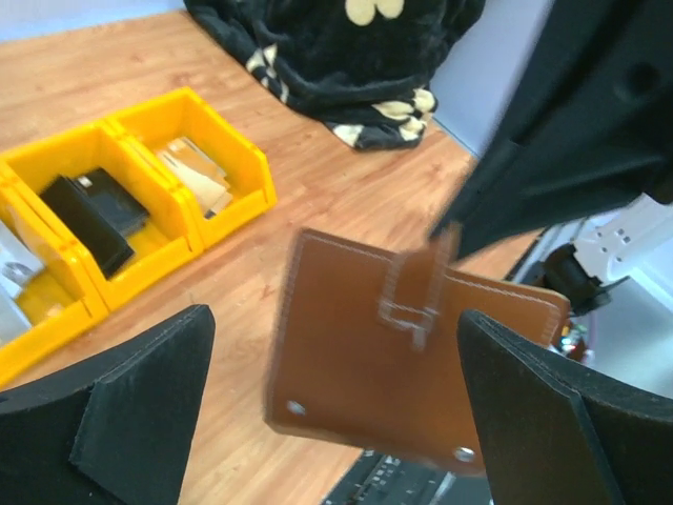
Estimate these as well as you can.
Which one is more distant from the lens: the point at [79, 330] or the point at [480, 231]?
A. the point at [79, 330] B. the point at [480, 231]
A. the point at [79, 330]
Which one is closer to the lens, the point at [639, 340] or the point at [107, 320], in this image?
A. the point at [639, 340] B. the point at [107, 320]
B. the point at [107, 320]
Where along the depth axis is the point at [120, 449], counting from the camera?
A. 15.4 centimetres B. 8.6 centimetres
B. 8.6 centimetres
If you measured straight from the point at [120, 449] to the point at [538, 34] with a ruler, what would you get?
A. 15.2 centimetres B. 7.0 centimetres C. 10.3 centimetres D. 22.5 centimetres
A. 15.2 centimetres
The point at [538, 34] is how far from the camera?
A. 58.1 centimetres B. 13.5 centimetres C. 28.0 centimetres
B. 13.5 centimetres
